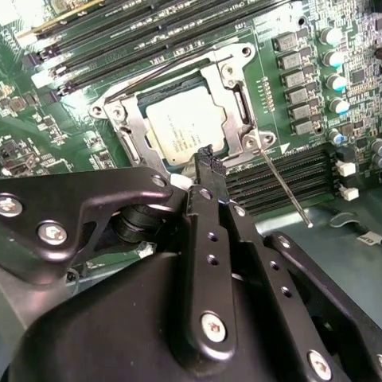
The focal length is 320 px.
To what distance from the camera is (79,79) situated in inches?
7.04

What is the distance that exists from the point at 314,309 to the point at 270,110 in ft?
0.419

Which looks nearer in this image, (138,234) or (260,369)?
(260,369)

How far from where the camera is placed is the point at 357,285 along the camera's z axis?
0.579ft

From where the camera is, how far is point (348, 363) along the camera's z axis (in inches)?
3.37

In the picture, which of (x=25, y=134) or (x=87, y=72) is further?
(x=25, y=134)

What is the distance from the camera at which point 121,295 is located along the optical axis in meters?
0.068

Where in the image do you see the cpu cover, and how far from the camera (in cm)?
[233, 84], 18.4 cm

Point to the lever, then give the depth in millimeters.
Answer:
(158, 76), 181 millimeters

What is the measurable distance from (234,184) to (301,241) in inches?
2.38

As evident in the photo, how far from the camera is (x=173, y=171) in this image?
21.0 cm

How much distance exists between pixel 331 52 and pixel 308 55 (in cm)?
1.2

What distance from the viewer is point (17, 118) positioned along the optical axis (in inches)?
7.58

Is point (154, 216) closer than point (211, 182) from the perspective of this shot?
Yes

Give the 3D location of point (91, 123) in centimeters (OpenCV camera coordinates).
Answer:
(-6.2, -4.2, 19.6)

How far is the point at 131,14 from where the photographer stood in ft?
0.536

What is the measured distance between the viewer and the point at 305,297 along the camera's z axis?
0.347 feet

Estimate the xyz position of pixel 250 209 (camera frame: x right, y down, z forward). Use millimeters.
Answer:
(44, 14, 232)

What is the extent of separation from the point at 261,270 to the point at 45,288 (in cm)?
5.7
